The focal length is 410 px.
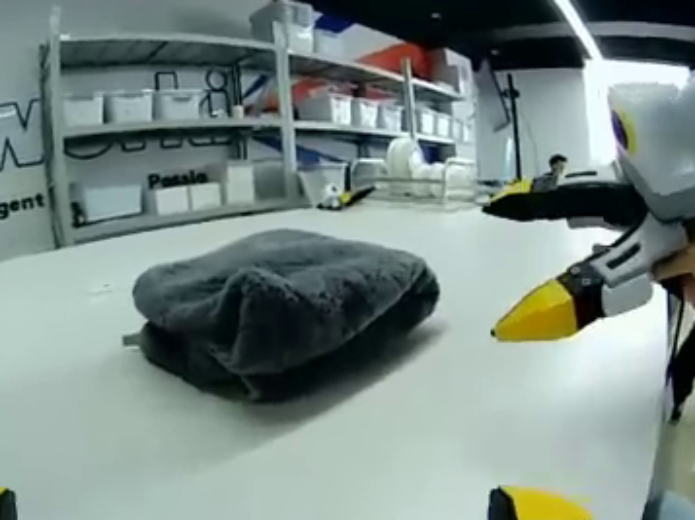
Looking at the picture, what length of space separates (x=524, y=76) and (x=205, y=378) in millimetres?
7729

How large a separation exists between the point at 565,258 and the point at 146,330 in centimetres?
65.9

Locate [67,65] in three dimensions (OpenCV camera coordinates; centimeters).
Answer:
(-172.9, -138.6, 205.5)

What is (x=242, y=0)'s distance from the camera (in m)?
3.142

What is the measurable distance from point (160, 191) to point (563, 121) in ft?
20.901

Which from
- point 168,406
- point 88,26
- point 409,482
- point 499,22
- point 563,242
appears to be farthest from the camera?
point 499,22

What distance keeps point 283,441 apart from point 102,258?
702 mm

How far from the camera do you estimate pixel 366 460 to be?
0.586 feet

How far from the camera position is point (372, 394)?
24.0 cm

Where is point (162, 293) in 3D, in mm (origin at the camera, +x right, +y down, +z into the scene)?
(-122, 21, 253)

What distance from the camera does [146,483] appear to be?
0.149 m

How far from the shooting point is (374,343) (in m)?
0.294

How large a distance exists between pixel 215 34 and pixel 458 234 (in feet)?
10.036

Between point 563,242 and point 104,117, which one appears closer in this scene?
point 563,242

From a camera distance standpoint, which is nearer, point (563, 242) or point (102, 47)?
point (563, 242)

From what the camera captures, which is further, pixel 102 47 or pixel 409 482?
pixel 102 47

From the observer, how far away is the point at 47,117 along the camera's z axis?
2007 millimetres

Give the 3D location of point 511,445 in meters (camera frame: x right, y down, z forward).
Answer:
(0.090, 0.090, 0.188)

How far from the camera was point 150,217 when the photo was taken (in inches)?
89.98

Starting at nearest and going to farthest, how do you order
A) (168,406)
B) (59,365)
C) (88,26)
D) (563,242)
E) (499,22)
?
(168,406) < (59,365) < (563,242) < (88,26) < (499,22)

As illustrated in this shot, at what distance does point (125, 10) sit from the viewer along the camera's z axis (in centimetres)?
237.3

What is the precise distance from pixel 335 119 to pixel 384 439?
3.280m

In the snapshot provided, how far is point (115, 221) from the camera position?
210.4cm
